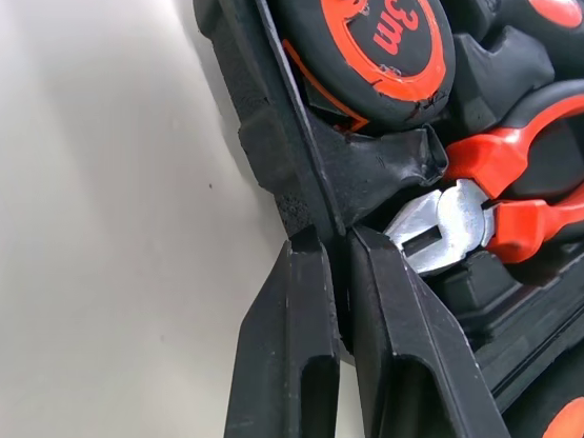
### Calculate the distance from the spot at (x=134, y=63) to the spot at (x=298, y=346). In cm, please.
8.5 centimetres

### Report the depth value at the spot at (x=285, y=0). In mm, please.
88 millimetres

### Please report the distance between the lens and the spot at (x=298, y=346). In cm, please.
6.1 centimetres

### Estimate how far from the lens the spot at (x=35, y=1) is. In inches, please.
3.9 inches

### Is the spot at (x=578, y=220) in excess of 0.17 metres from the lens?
no

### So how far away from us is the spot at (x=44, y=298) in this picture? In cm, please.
9.2 centimetres

